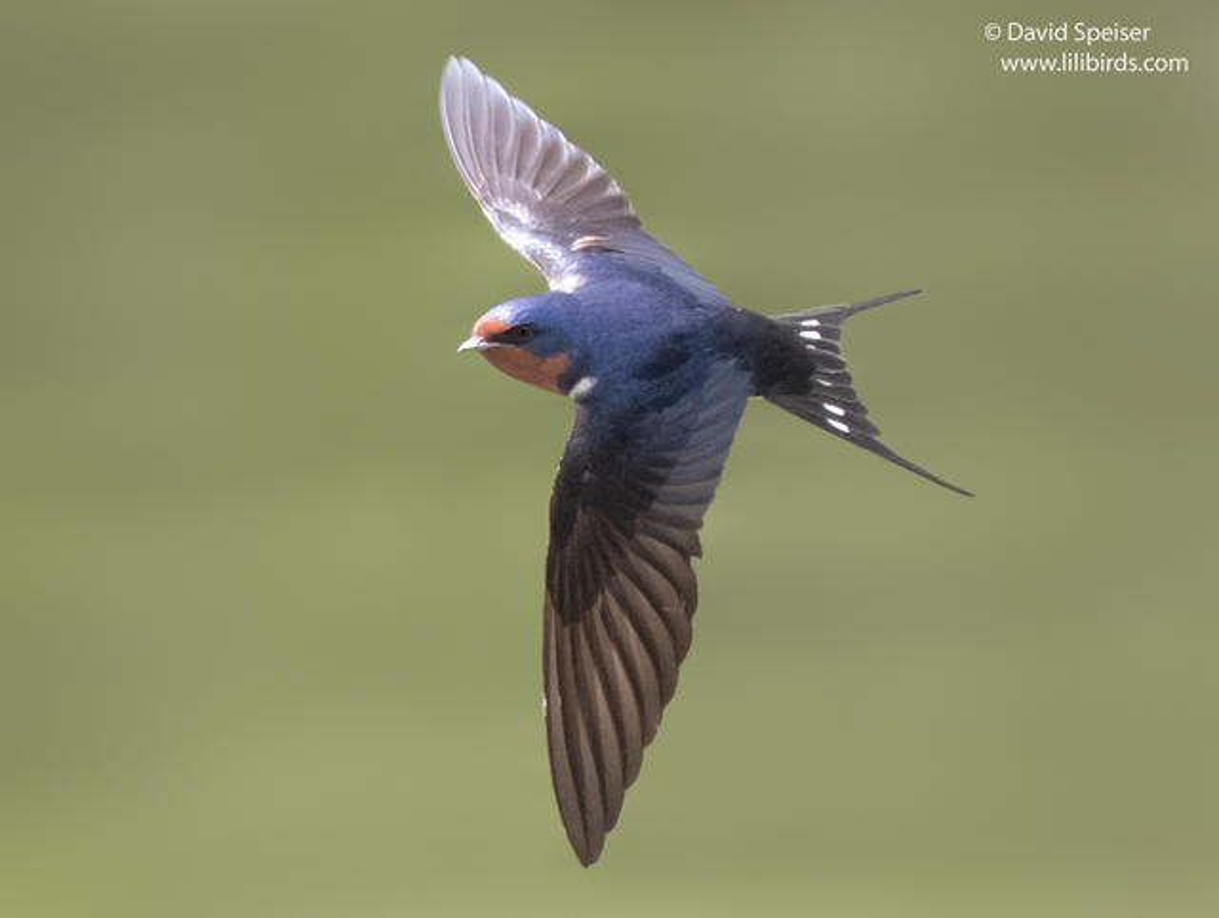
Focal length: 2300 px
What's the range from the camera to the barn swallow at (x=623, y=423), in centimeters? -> ~71.4 cm
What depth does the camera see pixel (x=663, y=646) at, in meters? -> ~0.714 m
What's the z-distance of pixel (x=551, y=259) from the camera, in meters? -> ~0.804 m
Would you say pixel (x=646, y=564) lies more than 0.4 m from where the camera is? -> yes
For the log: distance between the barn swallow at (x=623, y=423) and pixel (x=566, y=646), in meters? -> ~0.078 m
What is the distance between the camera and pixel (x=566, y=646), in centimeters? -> ~73.9 cm
